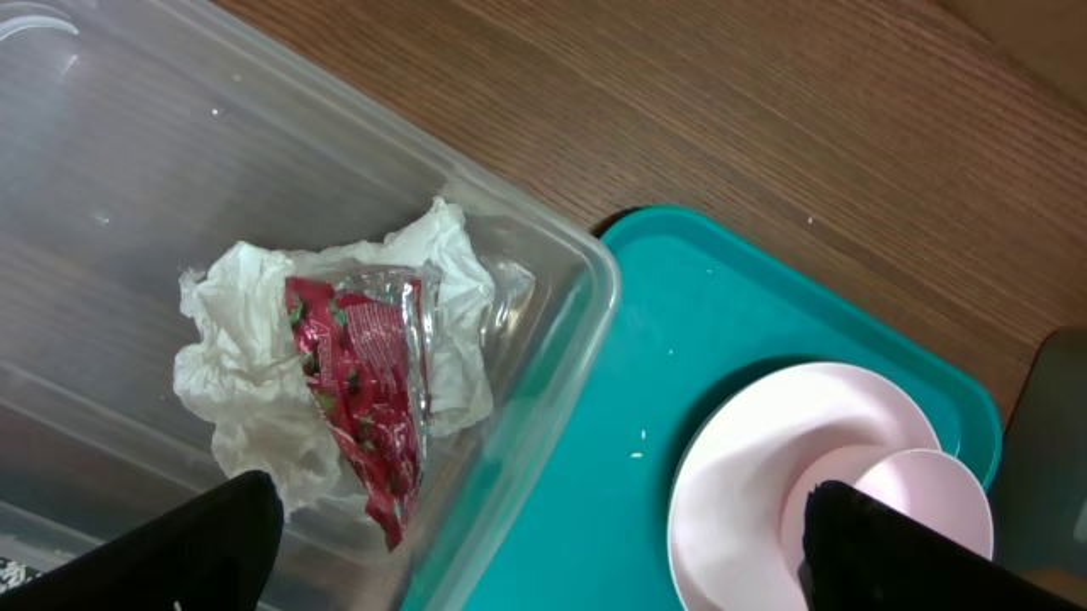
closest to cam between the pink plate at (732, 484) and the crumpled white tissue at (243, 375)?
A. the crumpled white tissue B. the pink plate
A
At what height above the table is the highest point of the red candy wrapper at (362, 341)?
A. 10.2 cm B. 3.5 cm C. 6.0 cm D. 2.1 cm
C
